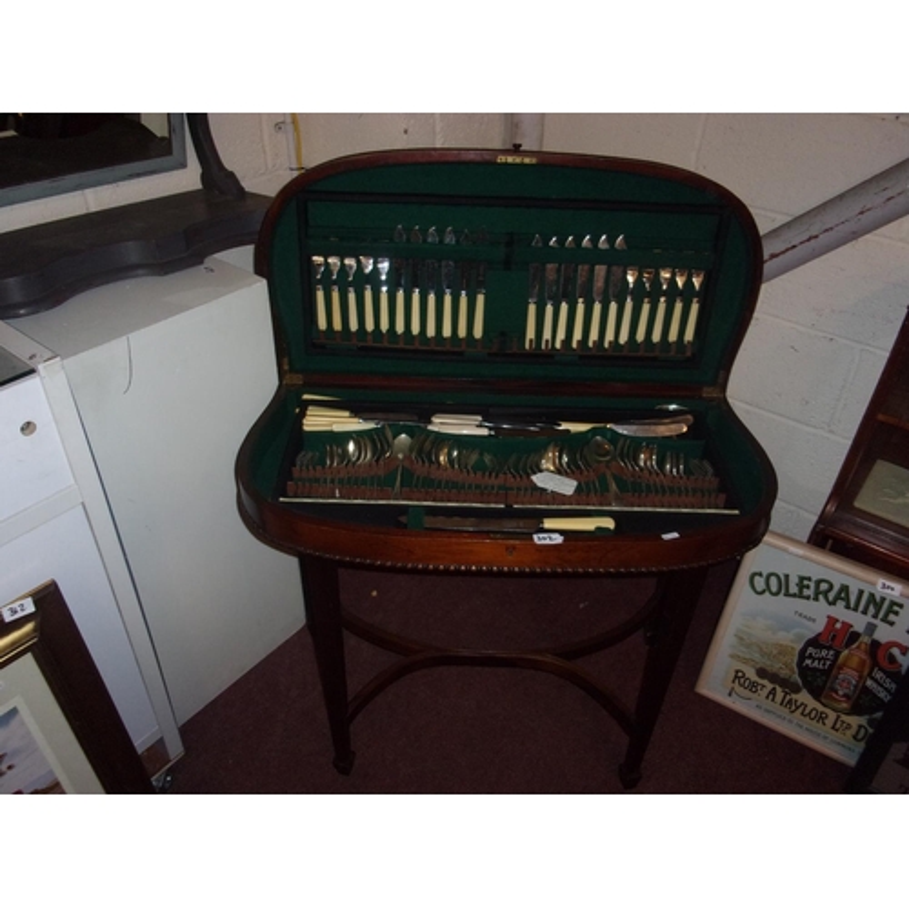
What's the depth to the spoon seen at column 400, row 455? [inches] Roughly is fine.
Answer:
I'd estimate 73 inches.
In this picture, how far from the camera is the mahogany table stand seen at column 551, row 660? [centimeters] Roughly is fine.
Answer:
About 198 centimeters.
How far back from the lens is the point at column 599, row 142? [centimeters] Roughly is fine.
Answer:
I'd say 228 centimeters.
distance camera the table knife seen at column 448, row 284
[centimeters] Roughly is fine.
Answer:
Estimated at 190 centimeters.
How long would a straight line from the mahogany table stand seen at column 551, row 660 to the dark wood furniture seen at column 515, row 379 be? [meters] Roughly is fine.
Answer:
~0.49 meters
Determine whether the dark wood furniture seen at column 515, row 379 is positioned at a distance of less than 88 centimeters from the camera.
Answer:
nope
